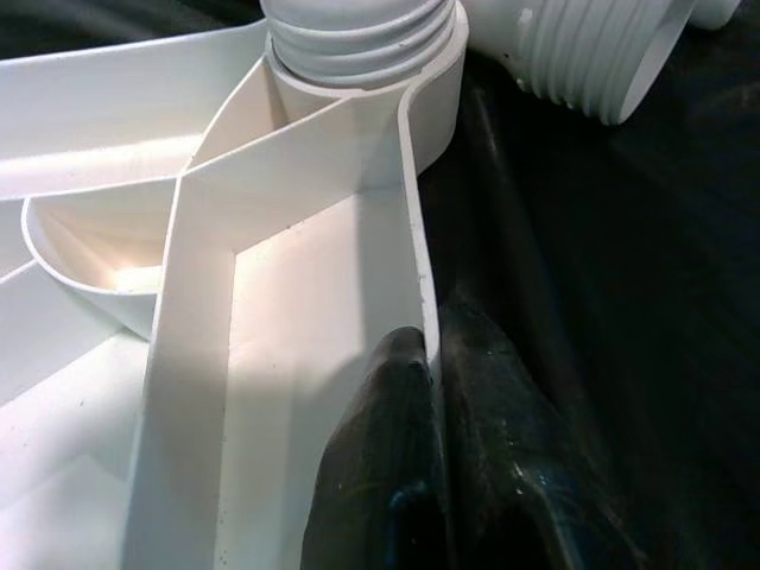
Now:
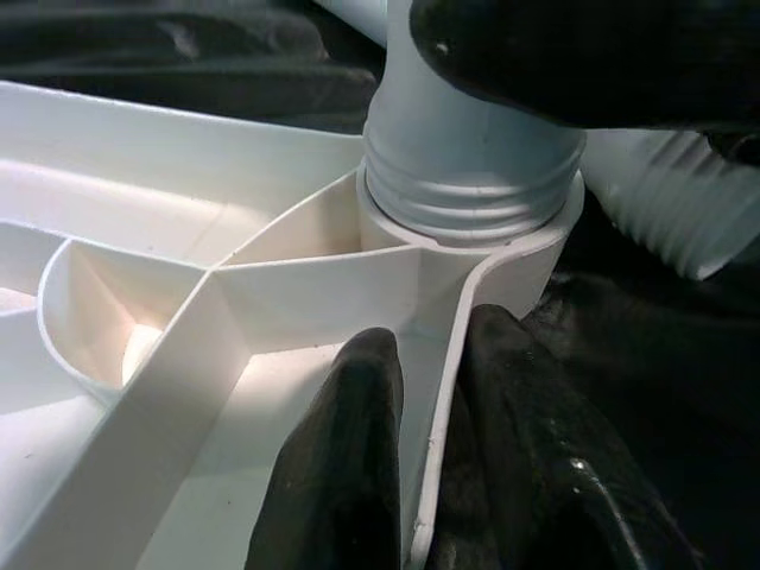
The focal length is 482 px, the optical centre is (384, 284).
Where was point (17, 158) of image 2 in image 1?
out of view
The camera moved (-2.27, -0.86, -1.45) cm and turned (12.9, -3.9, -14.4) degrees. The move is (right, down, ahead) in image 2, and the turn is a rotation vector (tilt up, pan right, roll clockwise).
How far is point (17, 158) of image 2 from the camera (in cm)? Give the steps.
Same point in image 1: out of view, so can't triangulate
Estimated depth ≈ 20.1 cm
